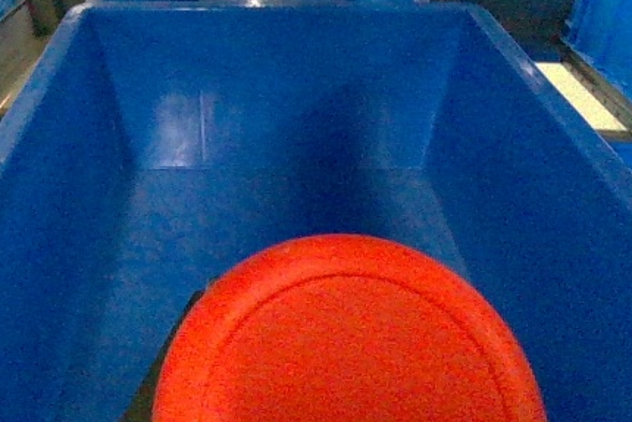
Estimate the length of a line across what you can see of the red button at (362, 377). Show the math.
Physical span ≈ 4.1 cm
Endpoints: (159, 377), (534, 377)
Span in the image = 534 - 159 = 375 px
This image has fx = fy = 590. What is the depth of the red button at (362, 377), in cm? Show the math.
Distance = focal length * physical span / span in the image = 590 * 4.1 / 375 = 6.5 cm
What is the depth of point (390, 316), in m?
0.063
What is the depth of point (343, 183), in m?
0.588
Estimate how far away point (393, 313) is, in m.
0.063
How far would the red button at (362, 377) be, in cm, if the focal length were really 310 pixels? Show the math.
Distance = focal length * physical span / span in the image = 310 * 4.1 / 375 = 3.4 cm
